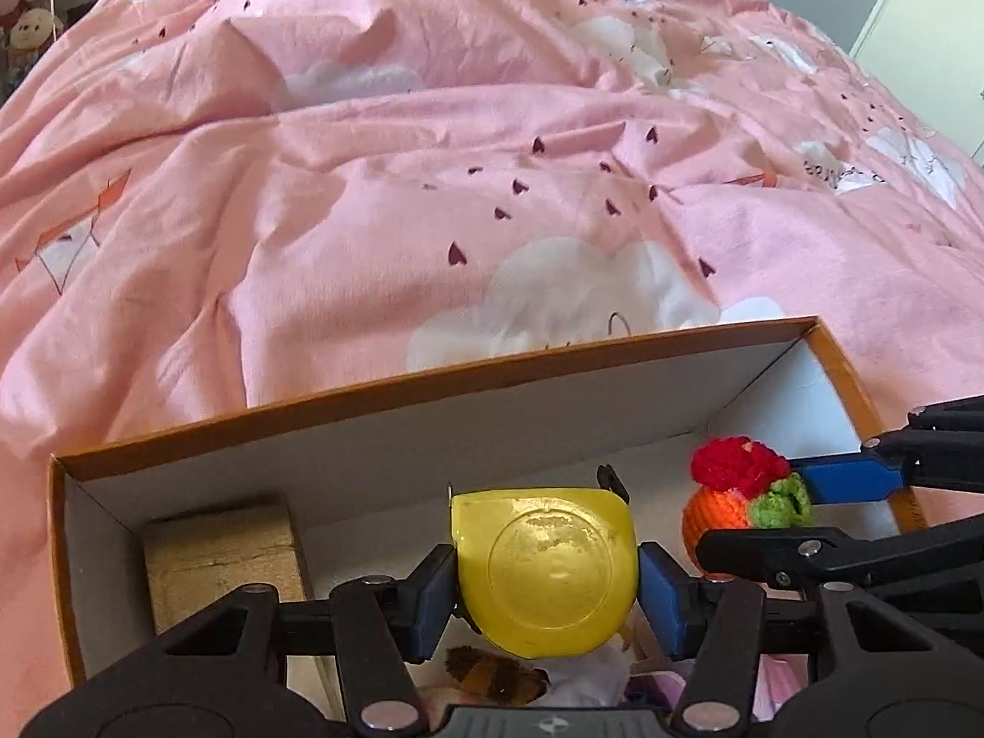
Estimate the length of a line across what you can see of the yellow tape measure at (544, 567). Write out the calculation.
Real span ≈ 4.5 cm
Edge pixels: (540, 488), (549, 658)
Span in the image = sqrt((549 - 540)^2 + (658 - 488)^2) = 170 px
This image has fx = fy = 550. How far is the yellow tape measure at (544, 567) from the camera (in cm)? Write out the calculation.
Distance = focal length * real span / span in the image = 550 * 4.5 / 170 = 14.6 cm
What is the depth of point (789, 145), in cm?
51.7
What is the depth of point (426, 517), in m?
0.249
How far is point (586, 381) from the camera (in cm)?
19.8
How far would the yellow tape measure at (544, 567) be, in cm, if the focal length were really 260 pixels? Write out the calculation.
Distance = focal length * real span / span in the image = 260 * 4.5 / 170 = 6.9 cm
